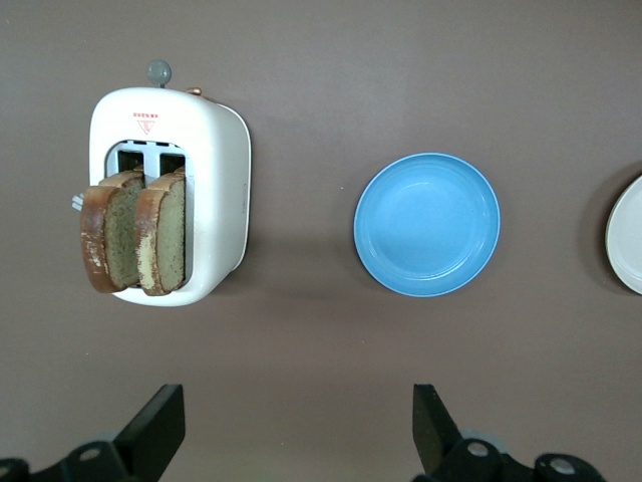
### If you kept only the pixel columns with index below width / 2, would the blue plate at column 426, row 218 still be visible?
No.

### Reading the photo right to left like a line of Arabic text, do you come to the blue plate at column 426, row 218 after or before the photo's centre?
Before.

